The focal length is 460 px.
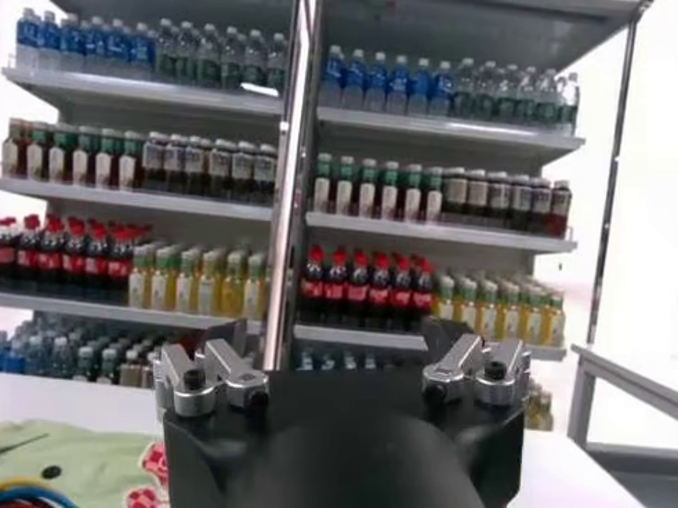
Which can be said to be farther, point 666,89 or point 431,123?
point 666,89

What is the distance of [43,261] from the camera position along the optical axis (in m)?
1.423

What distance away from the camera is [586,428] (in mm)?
1263

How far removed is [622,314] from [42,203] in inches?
101.29

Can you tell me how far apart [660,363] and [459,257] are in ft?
2.525

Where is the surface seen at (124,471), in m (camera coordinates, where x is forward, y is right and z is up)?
(0.389, -0.183, -0.185)

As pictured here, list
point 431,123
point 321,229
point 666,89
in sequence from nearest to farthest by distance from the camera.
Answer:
1. point 431,123
2. point 321,229
3. point 666,89

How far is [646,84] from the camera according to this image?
1.969 meters

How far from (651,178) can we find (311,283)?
1.642 meters

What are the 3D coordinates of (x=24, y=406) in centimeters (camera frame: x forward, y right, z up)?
(54.8, -37.8, -18.3)

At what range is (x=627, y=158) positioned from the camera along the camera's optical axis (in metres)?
1.998

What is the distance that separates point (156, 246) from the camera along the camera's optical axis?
5.013ft

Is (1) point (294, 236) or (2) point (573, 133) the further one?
(2) point (573, 133)

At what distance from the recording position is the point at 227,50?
58.20 inches

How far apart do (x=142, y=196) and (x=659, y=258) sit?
216.2 centimetres

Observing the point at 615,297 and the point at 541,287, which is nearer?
the point at 541,287

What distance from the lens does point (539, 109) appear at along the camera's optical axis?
149.5 centimetres

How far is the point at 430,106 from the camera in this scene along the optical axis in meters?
1.510

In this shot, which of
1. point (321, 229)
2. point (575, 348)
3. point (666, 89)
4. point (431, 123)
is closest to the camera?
point (575, 348)

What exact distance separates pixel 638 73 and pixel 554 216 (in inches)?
39.78

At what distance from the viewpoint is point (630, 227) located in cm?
202.9

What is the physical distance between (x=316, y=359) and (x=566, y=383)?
1059mm

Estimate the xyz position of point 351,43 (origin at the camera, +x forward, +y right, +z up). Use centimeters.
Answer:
(171.5, 4.7, 78.6)
